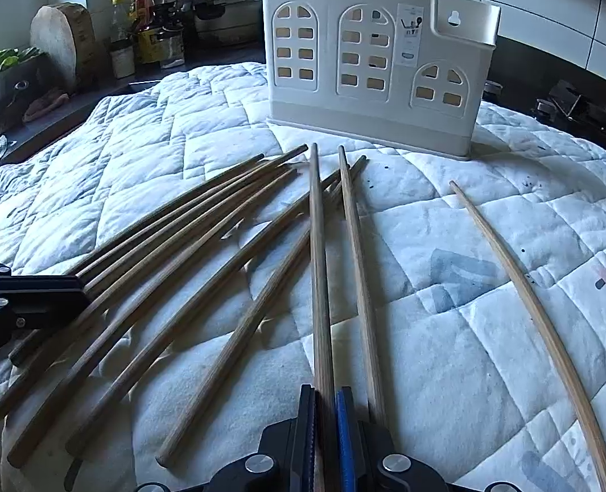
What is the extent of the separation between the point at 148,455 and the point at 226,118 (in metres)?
0.318

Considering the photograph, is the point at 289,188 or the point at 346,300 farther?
the point at 289,188

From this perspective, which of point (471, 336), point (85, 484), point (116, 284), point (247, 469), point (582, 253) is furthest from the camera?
point (582, 253)

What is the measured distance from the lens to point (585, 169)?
294 mm

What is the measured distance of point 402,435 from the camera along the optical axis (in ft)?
0.357

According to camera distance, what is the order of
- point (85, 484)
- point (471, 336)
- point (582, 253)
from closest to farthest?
point (85, 484) < point (471, 336) < point (582, 253)

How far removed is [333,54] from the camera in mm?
258

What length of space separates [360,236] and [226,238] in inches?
2.89

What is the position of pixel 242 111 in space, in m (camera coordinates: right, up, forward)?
(-0.066, 0.148, 0.358)

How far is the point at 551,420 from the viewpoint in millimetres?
106

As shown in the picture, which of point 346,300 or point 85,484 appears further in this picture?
point 346,300

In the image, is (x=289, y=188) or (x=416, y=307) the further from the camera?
(x=289, y=188)

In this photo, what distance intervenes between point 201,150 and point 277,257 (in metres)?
0.155

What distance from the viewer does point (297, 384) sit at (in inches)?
5.00

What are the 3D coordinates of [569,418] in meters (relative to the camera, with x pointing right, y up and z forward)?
(0.116, -0.069, 0.105)

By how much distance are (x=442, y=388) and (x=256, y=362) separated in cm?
7.6

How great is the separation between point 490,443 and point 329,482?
0.209ft

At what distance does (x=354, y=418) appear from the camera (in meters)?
0.092

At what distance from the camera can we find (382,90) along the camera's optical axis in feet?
0.860

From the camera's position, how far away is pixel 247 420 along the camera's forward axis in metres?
0.115

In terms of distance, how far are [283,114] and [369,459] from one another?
0.304 metres

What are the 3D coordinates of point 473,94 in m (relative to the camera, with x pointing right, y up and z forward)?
(0.130, 0.126, 0.236)

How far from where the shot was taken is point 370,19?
0.738 ft
